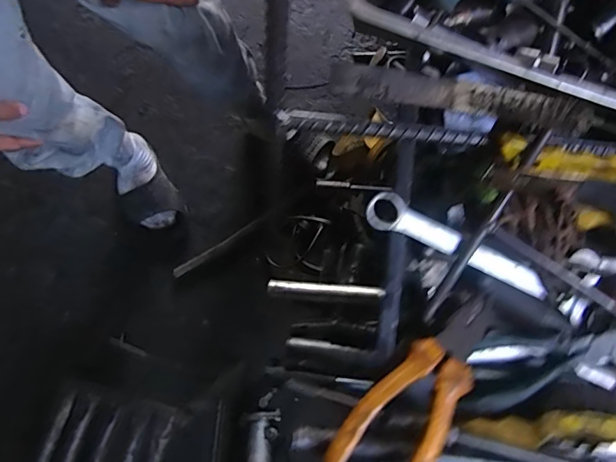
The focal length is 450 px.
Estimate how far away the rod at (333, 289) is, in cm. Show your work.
Edge pixels: (267, 287), (384, 295)
Real size ~ 16.0 cm
Size in the image = sqrt((384 - 267)**2 + (295 - 287)**2) = 117 px
Distance = focal length * real size / size in the image = 450 * 16.0 / 117 = 61.5 cm
